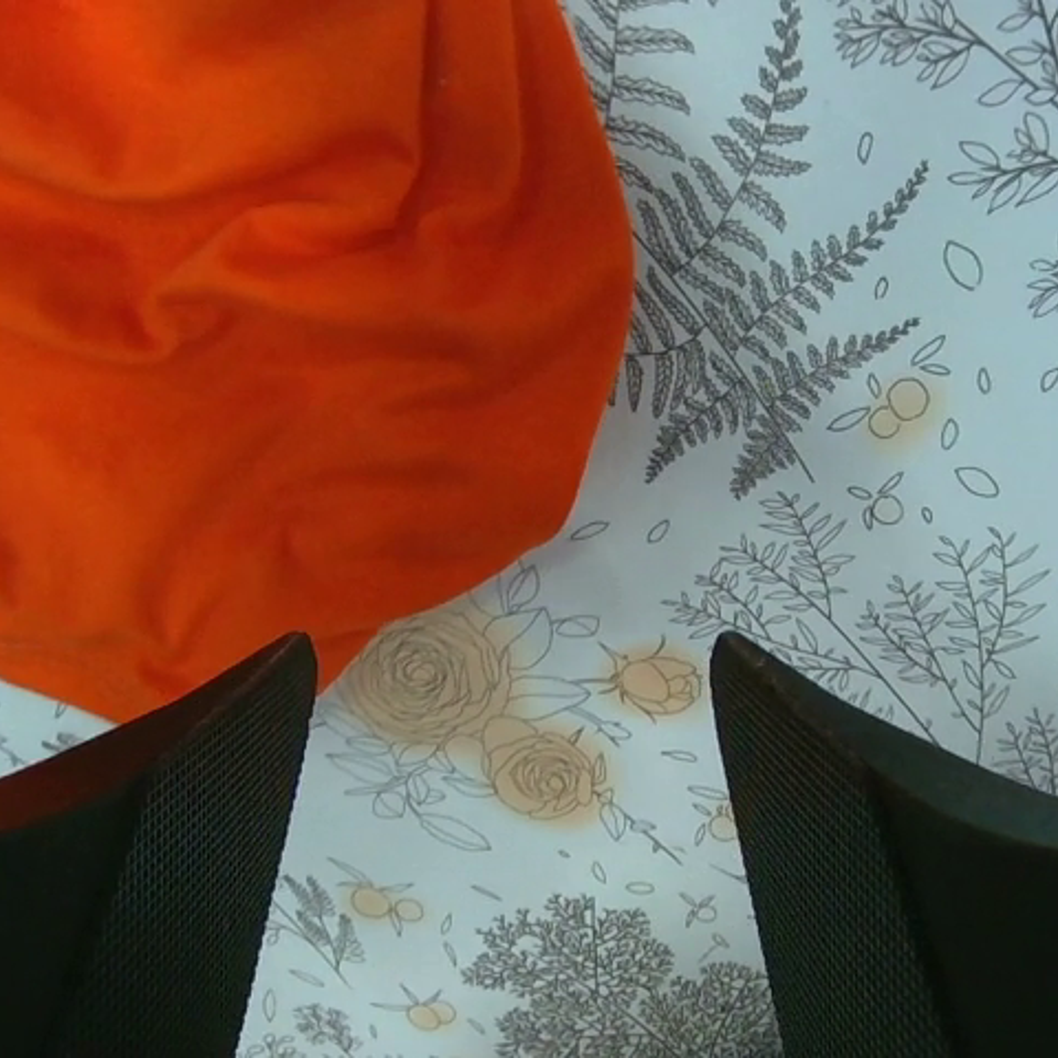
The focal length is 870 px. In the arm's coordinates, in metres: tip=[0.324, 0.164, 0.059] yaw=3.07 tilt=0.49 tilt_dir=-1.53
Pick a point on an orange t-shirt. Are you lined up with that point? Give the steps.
Orange t-shirt: pixel (221, 307)
Going straight down, the gripper lands at: (524, 564)
Error right in the picture: about -0.056 m
Error up in the picture: about 0.053 m
Picture right, in the arm's axes = (cos(yaw), sin(yaw)) = (cos(3.07), sin(3.07)) = (-0.997, 0.072)
Picture up, in the arm's axes = (-sin(yaw), cos(yaw)) = (-0.072, -0.997)
Move = error right * picture right + error up * picture up = -0.056 * (-0.997, 0.072) + 0.053 * (-0.072, -0.997) = (0.052, -0.057) m
New position = tip + move = (0.324, 0.164) + (0.052, -0.057) = (0.376, 0.107) m
Length of the move = sqrt(0.052^2 + (-0.057)^2) = 0.077 m
Lined up (within 0.02 m)? 0.077 >= 0.02, so no
